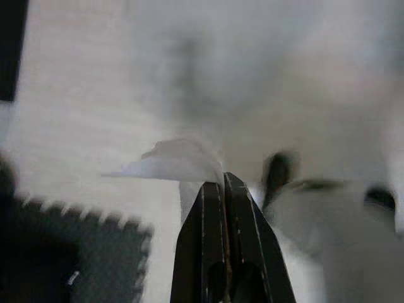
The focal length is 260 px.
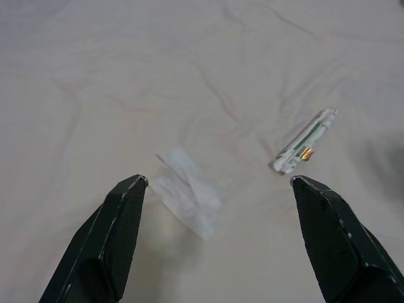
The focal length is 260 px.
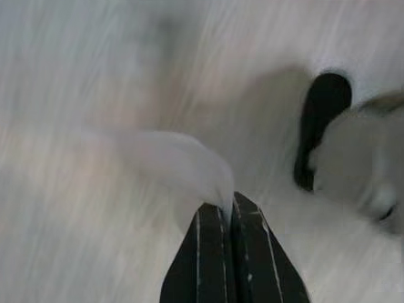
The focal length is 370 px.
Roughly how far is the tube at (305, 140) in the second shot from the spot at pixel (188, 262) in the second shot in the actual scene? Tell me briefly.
Looks like 9in.
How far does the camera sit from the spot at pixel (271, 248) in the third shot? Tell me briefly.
3in from the camera.
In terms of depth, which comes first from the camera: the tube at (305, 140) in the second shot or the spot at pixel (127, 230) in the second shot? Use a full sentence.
The spot at pixel (127, 230) in the second shot is the nearer one.
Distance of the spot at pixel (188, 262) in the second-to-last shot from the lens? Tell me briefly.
Looks like 12in.
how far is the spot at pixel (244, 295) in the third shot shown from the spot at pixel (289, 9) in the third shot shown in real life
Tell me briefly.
The distance is about 22in.
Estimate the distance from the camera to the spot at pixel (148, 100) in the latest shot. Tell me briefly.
Its depth is about 24in.
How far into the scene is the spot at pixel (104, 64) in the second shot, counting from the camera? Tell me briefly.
Around 18in.
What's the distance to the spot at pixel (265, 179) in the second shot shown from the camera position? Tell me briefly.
Close to 14in.
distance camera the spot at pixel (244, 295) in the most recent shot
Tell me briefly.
Maybe 3in.
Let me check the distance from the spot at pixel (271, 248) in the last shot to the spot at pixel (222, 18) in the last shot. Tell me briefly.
It's about 22in.
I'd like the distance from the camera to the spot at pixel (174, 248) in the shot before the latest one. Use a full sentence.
The camera is 12in from the spot at pixel (174, 248) in the shot before the latest one.
